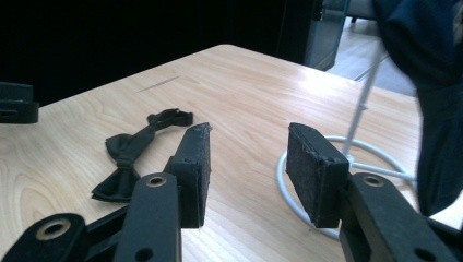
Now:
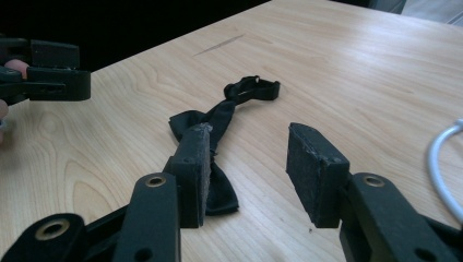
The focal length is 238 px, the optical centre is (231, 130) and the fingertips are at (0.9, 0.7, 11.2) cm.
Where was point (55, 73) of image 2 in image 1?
[9, 103]
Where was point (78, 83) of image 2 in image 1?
[27, 110]
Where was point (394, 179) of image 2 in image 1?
[256, 175]
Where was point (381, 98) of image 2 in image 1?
[264, 123]
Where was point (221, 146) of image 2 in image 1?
[143, 159]
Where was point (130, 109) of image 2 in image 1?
[76, 134]
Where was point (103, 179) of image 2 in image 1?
[47, 186]
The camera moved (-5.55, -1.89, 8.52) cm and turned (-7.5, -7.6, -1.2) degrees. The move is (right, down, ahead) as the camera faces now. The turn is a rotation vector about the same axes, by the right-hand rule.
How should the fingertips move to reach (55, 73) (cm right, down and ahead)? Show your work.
Same point in image 1: (9, 103)
Lens distortion: small
Without the rotation = (9, 103) rotated by (7.5, 7.6, 1.2) degrees = (58, 71)
Shift in x = 58 - 55 = 3 px, too small to triangulate
Depth ≈ 17.0 cm
Right of the camera = (x - centre x) · depth / focal length = (55 - 231) · 17.0 / 238 = -12.6 cm
Down from the camera = (y - centre y) · depth / focal length = (73 - 130) · 17.0 / 238 = -4.1 cm
Offset = (right, down, depth) - fingertips = (-12.6, -4.1, 17.0) - (0.9, 0.7, 11.2) = (-13.5, -4.8, 5.8) cm
Between the fingers? no
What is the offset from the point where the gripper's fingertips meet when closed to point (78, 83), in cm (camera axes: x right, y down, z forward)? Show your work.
Same point in image 1: (27, 110)
Lens distortion: small
Without the rotation = (27, 110) rotated by (7.5, 7.6, 1.2) degrees = (74, 78)
Shift in y = 78 - 83 = -5 px, too small to triangulate
Depth ≈ 18.0 cm
Right of the camera = (x - centre x) · depth / focal length = (78 - 231) · 18.0 / 238 = -11.6 cm
Down from the camera = (y - centre y) · depth / focal length = (83 - 130) · 18.0 / 238 = -3.6 cm
Offset = (right, down, depth) - fingertips = (-11.6, -3.6, 18.0) - (0.9, 0.7, 11.2) = (-12.5, -4.3, 6.8) cm
Between the fingers? no
